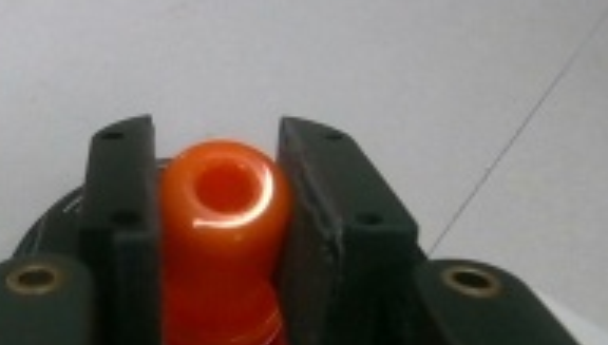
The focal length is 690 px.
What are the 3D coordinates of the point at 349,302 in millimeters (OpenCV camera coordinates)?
(5, 15, 79)

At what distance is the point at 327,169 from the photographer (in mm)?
90

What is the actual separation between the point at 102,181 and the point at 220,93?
0.283 feet

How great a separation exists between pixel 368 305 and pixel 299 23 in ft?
0.396

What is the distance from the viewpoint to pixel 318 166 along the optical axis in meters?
0.090

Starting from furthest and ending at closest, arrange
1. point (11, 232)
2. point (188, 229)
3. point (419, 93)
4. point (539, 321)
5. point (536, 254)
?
point (419, 93) > point (536, 254) > point (11, 232) > point (188, 229) > point (539, 321)

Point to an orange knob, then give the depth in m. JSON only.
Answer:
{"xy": [220, 238], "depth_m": 0.091}

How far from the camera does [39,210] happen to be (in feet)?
0.435

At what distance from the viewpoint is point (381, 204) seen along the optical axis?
0.273 feet

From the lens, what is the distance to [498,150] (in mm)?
172

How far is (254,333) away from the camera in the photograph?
9.9 centimetres

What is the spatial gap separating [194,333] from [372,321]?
2.9 cm

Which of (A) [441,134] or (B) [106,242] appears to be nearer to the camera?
(B) [106,242]

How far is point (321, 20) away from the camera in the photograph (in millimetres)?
190

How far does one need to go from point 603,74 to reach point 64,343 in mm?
174

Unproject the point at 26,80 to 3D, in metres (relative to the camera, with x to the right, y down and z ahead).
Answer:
(-0.064, -0.022, 0.154)

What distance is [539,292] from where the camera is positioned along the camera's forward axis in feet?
0.484

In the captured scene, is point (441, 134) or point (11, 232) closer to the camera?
point (11, 232)
